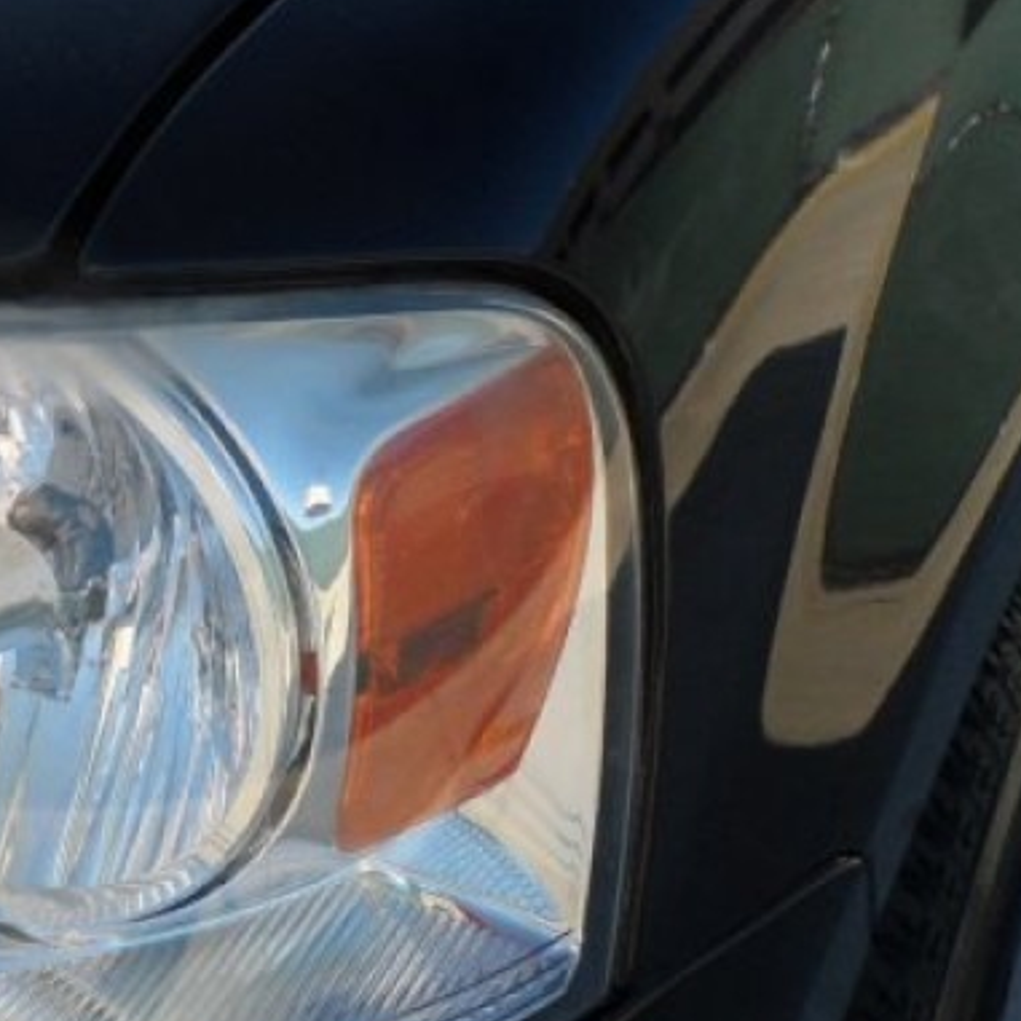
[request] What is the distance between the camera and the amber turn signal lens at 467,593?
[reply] It's 118.3 centimeters away.
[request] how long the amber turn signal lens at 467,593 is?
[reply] Roughly 12.4 centimeters at its longest.
